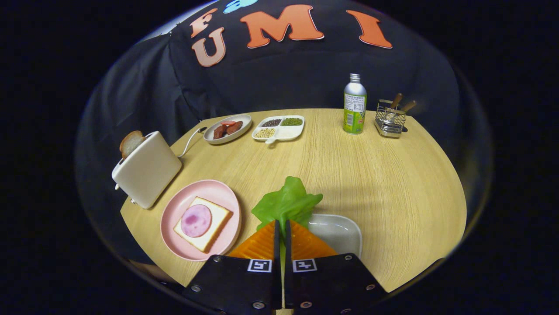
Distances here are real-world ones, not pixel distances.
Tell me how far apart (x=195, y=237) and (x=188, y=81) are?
1.21 m

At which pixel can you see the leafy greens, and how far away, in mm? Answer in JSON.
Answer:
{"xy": [287, 203], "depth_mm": 155}

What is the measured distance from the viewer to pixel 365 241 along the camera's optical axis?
162mm

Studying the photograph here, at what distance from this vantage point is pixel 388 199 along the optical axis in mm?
206

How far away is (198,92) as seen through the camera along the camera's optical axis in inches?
32.53

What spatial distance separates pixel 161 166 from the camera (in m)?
0.31

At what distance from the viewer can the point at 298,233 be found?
0.358ft

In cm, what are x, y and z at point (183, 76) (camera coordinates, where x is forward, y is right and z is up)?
(71.3, -80.4, 79.8)

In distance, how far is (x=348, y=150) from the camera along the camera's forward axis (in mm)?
329

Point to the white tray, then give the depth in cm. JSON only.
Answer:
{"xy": [339, 232], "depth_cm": 17.4}

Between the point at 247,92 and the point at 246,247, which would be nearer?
the point at 246,247

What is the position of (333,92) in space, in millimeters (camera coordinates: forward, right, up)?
(561, 230, 377)

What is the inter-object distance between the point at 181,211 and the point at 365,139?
0.51 meters

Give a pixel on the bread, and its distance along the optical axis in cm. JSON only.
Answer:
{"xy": [214, 219], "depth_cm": 21.2}

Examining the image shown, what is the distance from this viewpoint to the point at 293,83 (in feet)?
1.95

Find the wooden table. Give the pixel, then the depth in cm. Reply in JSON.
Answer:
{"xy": [371, 175], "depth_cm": 25.9}

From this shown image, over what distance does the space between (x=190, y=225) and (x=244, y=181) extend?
165 millimetres

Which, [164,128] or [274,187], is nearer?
[274,187]

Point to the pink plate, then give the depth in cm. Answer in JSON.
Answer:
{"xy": [174, 214], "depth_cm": 23.5}

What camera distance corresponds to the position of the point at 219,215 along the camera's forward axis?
0.22 meters

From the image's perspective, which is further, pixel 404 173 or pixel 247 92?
pixel 247 92

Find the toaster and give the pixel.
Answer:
(146, 168)

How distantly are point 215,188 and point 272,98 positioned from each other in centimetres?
63.3
